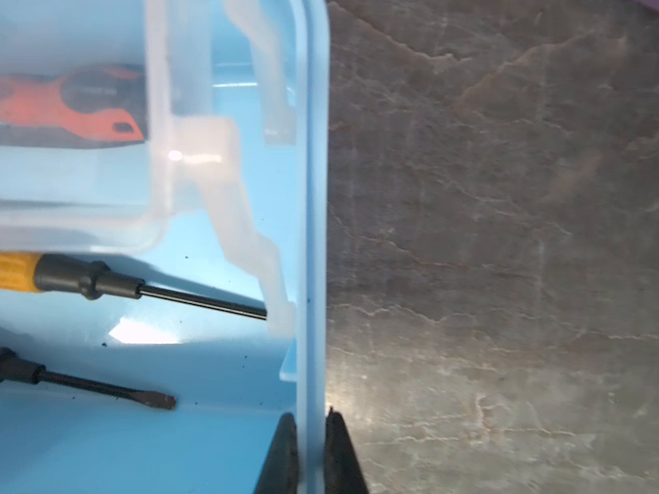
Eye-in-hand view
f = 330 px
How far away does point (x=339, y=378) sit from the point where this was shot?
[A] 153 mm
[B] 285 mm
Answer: [A] 153 mm
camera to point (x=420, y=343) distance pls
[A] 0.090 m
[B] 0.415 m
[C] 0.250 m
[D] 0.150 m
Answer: [D] 0.150 m
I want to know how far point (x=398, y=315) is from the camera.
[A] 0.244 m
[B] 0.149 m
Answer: [B] 0.149 m
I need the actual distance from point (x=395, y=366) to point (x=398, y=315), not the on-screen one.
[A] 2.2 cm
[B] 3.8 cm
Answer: [A] 2.2 cm
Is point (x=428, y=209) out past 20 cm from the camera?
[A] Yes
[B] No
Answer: [B] No
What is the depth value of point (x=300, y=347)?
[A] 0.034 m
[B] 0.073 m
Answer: [B] 0.073 m
